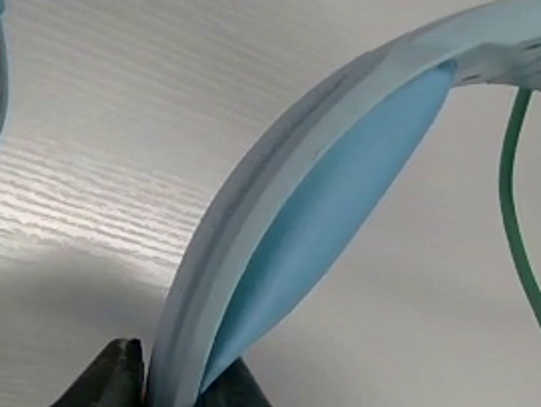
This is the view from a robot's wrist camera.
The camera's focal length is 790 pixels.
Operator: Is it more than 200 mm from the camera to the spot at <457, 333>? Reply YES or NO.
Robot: YES
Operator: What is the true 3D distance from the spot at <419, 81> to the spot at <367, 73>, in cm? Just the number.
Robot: 1.0
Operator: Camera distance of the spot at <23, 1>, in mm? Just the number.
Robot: 268
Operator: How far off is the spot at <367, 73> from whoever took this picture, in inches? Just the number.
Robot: 5.2
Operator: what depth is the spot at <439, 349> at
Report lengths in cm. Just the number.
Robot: 34.6
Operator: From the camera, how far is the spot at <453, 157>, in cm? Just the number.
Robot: 37.6
